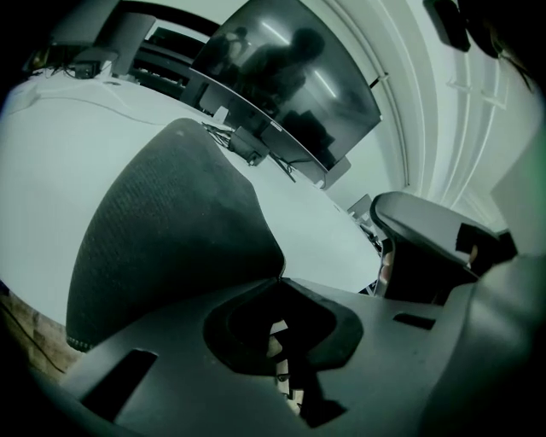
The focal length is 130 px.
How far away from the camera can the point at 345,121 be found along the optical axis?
366mm

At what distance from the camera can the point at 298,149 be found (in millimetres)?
539

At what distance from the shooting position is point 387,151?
97.9cm

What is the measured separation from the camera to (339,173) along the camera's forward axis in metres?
0.698

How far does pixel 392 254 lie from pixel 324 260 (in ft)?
0.457

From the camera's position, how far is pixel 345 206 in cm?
145.2

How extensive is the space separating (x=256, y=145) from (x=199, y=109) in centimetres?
34.4

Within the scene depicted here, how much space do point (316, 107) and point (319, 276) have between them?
46.2cm

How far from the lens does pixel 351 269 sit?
27.8 centimetres

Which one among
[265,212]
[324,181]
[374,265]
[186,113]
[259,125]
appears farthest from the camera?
[324,181]

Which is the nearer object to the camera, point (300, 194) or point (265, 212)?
point (265, 212)

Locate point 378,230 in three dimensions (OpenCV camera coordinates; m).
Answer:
(0.084, 0.011, 0.088)

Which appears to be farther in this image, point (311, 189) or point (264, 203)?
point (311, 189)

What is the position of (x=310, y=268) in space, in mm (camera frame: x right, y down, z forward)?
(50, 72, 173)

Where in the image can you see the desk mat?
(171,230)

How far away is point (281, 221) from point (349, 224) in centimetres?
63.4

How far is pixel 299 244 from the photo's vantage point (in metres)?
0.197

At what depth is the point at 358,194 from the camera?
1345 mm
